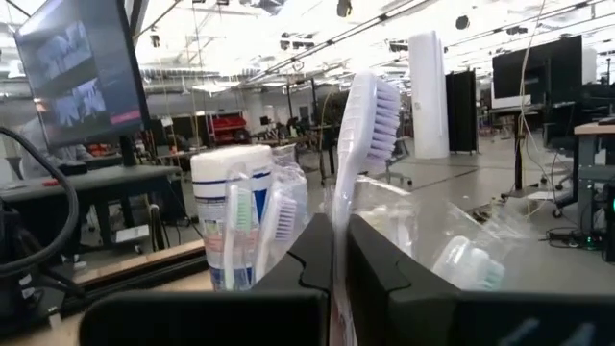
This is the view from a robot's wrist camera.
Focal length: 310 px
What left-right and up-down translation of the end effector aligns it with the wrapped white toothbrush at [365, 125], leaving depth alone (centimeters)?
0.7 centimetres right, then 3.6 centimetres up

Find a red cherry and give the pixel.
Not found

